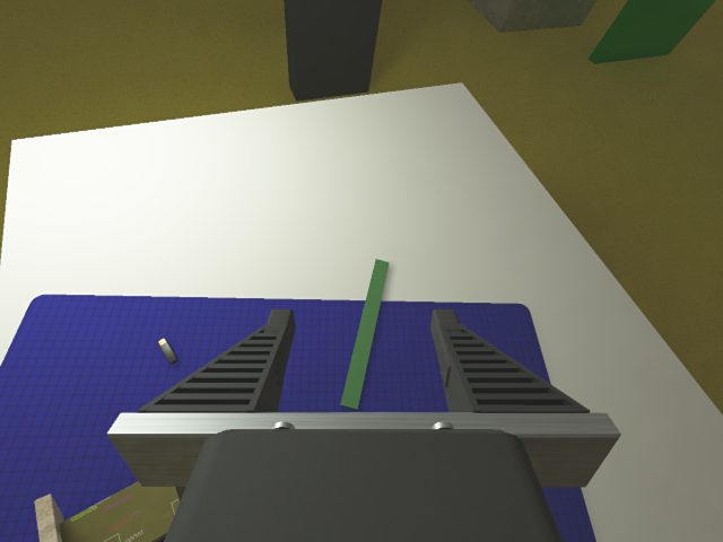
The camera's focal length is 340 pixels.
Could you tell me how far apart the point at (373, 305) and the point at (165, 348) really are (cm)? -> 27.0 cm
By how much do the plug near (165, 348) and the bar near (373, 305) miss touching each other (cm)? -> 20.7 cm
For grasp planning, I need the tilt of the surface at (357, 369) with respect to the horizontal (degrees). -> 0 deg
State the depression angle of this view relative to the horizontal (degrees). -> 60 deg
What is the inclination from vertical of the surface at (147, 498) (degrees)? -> 90 deg
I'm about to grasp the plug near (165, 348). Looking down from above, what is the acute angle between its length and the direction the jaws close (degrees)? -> 50 deg
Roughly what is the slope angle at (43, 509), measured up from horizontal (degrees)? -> 25 deg
